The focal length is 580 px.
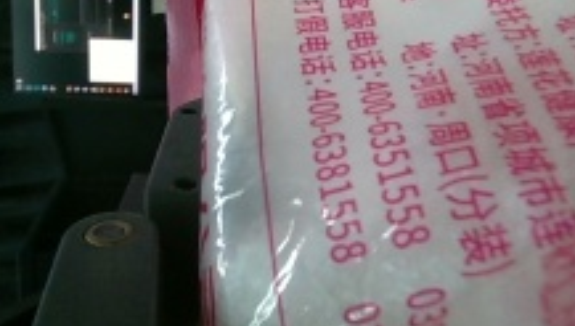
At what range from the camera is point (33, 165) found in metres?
2.43

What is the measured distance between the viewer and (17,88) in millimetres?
2114

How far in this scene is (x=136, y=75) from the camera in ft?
7.00

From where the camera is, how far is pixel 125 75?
212.5 centimetres
